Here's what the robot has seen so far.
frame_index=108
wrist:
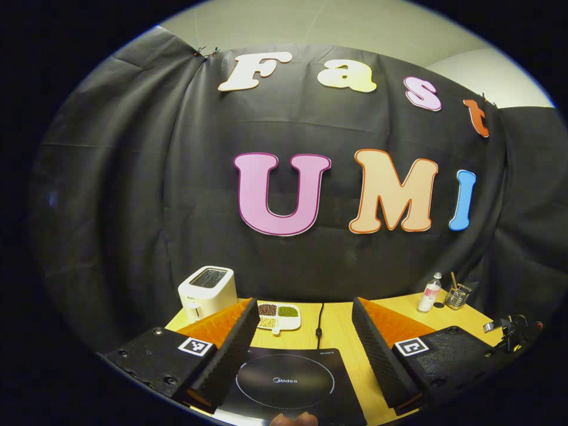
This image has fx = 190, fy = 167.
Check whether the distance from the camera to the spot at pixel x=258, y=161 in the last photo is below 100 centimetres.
Yep.
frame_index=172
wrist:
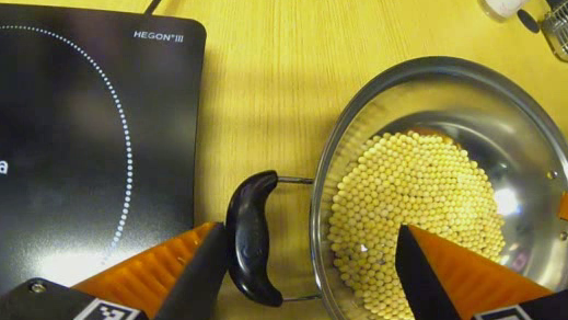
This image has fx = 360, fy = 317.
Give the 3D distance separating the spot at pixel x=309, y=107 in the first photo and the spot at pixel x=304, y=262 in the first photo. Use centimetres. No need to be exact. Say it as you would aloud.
Sixty-one centimetres.
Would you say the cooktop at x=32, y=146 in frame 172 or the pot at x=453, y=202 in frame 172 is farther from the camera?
The pot.
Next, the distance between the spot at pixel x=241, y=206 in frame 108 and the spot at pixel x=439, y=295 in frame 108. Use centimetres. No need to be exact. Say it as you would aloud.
Ninety-six centimetres.
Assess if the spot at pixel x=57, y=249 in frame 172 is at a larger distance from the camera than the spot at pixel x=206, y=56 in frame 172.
Nope.
